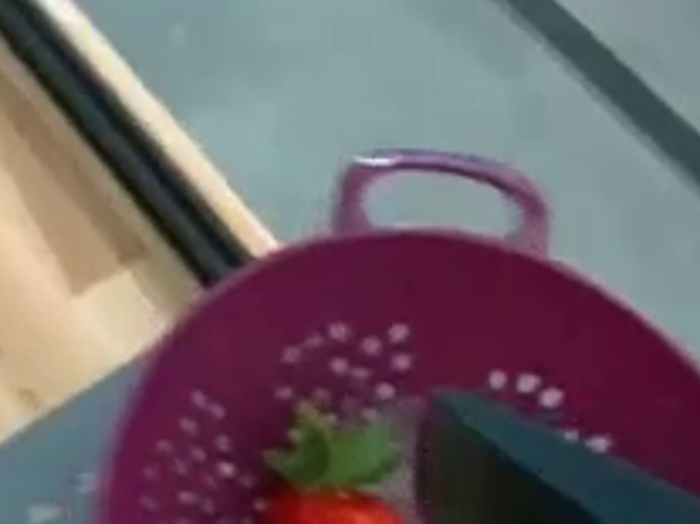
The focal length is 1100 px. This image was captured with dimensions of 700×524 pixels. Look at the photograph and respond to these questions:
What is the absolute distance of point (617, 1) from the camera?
1897 millimetres

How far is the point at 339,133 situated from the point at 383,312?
134.4cm

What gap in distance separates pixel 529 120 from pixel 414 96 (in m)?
0.17

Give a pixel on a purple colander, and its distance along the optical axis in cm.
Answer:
(546, 387), 29.6 cm

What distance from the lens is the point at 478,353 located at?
294mm

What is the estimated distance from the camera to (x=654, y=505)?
0.09 meters

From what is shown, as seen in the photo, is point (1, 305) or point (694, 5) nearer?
point (1, 305)

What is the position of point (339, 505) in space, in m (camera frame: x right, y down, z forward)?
(-0.003, 0.058, 0.272)

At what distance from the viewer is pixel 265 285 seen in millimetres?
252

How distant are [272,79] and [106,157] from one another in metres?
1.16

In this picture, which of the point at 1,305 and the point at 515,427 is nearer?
the point at 515,427

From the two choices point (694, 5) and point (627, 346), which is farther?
point (694, 5)

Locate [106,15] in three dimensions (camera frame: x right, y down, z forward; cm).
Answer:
(-35.5, -36.3, 158.6)

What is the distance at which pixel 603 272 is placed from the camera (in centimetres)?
163.4

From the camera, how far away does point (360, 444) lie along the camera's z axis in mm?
280

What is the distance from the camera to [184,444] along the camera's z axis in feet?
0.81

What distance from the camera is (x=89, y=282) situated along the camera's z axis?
1.514 ft

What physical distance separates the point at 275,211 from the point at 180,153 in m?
1.03
